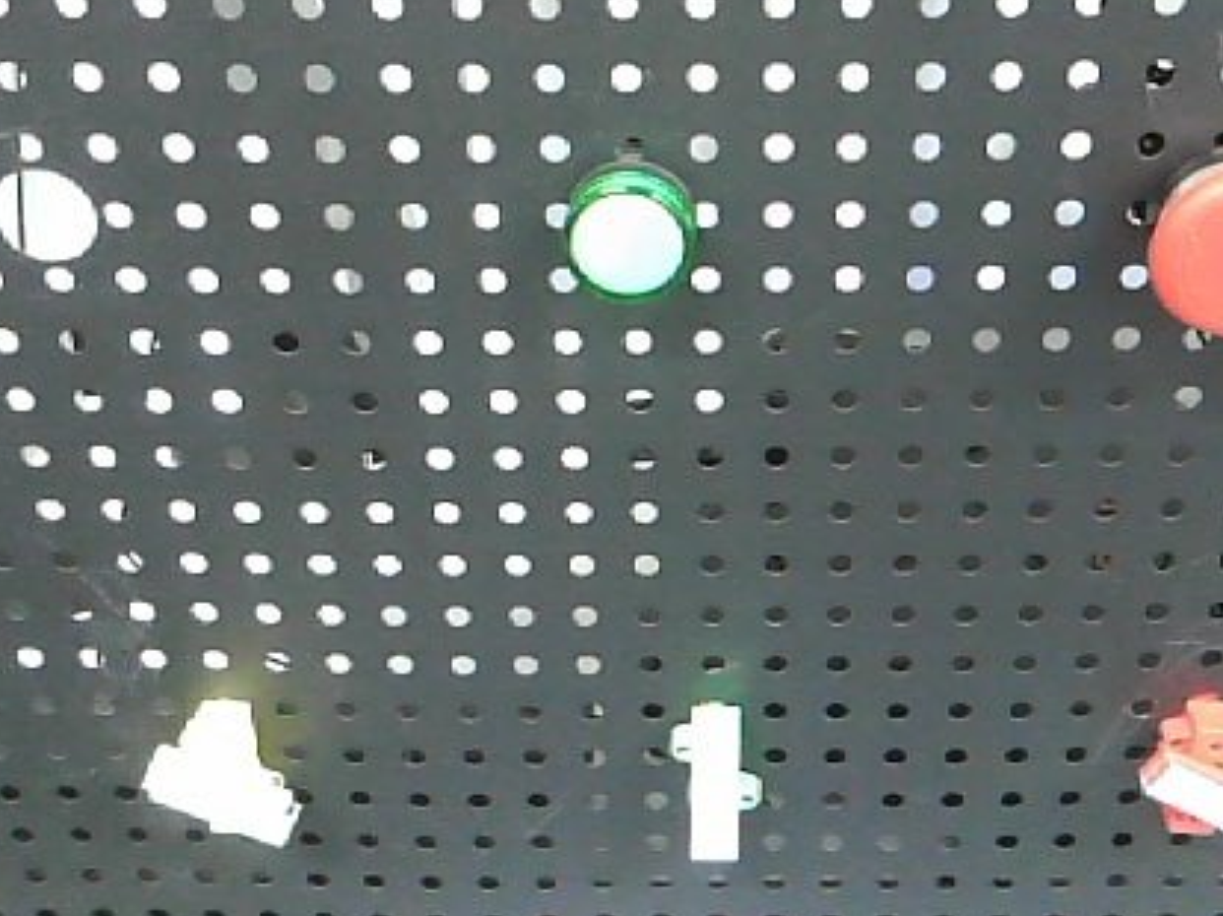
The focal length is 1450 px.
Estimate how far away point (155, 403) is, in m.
0.338
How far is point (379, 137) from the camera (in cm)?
30.6
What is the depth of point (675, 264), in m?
0.305
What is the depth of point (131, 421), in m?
0.341
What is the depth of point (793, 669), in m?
0.371
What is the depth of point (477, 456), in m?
0.342
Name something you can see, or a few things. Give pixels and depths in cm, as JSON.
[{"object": "black perforated pegboard panel", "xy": [521, 270], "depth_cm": 32.0}, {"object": "green illuminated round button", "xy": [630, 229], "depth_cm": 30.2}]
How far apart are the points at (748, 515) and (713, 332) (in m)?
0.050
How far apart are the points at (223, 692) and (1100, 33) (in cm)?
27.5
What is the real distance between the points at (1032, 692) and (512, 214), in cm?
18.3
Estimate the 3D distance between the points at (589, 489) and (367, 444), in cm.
5.3
